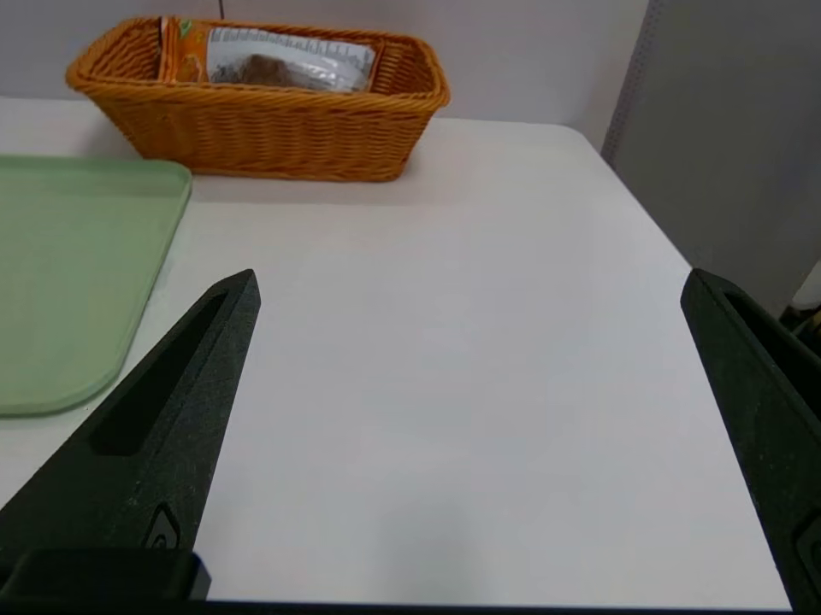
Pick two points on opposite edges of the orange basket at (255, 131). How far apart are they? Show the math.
True size ≈ 26.1 cm
Opposite edges: (73, 88), (434, 112)
Size in pixels = √((434 - 73)² + (112 - 88)²) = 362 px
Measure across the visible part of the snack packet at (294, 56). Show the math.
True size ≈ 20.0 cm
Opposite edges: (163, 49), (373, 61)
Size in pixels = √((373 - 163)² + (61 - 49)²) = 210 px
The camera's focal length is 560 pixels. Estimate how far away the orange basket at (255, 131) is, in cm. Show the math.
Depth = focal length · true size / size in pixels = 560 · 26.1 / 362 = 40.4 cm
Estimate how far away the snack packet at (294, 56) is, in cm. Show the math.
Depth = focal length · true size / size in pixels = 560 · 20.0 / 210 = 53.3 cm
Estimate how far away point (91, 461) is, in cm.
7.1
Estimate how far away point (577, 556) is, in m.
0.250
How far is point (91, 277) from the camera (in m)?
0.360
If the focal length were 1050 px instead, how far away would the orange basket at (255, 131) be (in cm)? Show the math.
Depth = focal length · true size / size in pixels = 1050 · 26.1 / 362 = 75.7 cm
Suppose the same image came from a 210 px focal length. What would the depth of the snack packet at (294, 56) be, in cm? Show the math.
Depth = focal length · true size / size in pixels = 210 · 20.0 / 210 = 20.0 cm
